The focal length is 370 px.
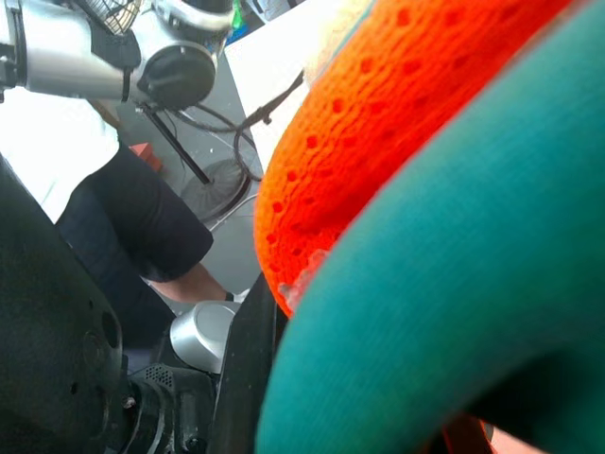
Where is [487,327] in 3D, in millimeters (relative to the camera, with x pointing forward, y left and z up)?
(54, -28, -15)

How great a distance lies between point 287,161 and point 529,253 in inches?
1.49

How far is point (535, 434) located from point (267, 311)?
50mm

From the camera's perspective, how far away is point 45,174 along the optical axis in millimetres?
497

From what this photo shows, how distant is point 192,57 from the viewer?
327 millimetres

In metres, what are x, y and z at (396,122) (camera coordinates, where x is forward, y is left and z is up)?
(0.061, -0.016, 0.017)

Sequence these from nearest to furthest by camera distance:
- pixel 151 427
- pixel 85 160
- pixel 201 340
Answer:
pixel 151 427
pixel 201 340
pixel 85 160

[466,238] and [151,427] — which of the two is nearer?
[466,238]

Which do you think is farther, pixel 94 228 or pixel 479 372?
pixel 94 228

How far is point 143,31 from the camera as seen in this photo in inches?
12.09

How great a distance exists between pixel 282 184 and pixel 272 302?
0.88 inches

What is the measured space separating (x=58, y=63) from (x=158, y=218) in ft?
1.337

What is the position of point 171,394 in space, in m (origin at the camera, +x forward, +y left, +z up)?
(0.286, 0.097, -0.130)

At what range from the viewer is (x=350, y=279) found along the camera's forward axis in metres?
0.058

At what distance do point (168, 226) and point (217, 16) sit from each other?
467 millimetres

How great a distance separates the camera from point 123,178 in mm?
628

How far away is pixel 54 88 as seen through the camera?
0.325 metres

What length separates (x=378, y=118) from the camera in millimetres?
61

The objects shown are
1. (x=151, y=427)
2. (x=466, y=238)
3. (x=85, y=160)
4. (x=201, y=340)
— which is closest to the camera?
(x=466, y=238)

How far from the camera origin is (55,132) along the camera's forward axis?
0.483 m

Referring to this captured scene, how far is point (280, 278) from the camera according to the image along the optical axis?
69 millimetres

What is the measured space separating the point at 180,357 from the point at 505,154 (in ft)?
1.345

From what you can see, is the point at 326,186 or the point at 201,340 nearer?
the point at 326,186
